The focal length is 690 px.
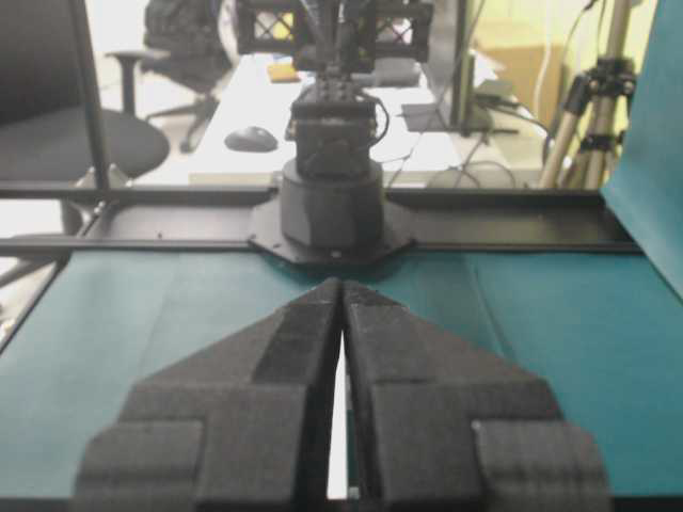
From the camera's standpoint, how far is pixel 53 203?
2.993 ft

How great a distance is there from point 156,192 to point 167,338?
324 millimetres

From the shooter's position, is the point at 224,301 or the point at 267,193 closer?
the point at 224,301

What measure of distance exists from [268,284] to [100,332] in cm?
16.9

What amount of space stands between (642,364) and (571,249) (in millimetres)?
206

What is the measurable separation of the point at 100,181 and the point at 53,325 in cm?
29.8

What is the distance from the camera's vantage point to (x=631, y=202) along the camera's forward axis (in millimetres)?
804

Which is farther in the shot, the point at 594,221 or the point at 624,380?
the point at 594,221

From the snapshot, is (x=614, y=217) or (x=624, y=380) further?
(x=614, y=217)

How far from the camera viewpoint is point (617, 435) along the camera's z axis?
52.1cm

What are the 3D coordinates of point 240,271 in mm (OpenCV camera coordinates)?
(-102, 6, 732)

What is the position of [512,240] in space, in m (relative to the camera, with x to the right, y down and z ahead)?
(0.205, -0.030, 0.809)

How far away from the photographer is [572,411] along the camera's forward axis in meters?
0.545

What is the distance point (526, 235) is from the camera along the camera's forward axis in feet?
2.703

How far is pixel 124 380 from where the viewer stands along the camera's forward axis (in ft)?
1.886

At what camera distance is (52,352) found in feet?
1.997

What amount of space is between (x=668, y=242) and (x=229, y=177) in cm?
74.8

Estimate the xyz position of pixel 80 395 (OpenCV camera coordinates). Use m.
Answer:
(-0.207, 0.104, 0.559)

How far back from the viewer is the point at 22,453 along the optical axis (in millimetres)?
503

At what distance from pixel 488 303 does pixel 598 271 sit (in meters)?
0.146

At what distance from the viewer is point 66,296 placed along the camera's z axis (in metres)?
0.691
